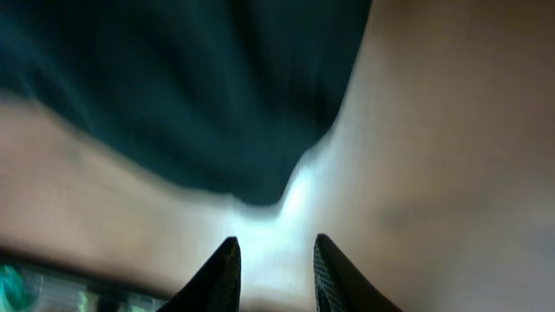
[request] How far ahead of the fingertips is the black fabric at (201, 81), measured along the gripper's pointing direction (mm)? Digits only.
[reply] 81
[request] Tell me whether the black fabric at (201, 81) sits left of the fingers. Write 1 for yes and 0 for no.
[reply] 1
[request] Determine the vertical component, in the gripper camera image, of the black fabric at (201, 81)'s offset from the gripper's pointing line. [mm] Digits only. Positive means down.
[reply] -44
